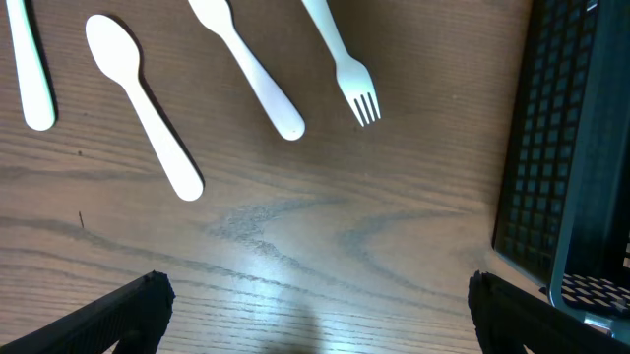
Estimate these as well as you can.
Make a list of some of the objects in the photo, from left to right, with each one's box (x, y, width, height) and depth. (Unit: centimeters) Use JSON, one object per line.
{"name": "white plastic utensil", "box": [7, 0, 48, 131], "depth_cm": 25.2}
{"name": "white plastic utensil", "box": [86, 15, 118, 186], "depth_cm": 25.5}
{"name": "white plastic utensil", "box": [189, 0, 116, 141], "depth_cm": 25.7}
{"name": "white plastic fork", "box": [302, 0, 79, 126], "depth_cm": 26.0}
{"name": "black plastic basket", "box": [492, 0, 138, 343], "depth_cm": 19.5}

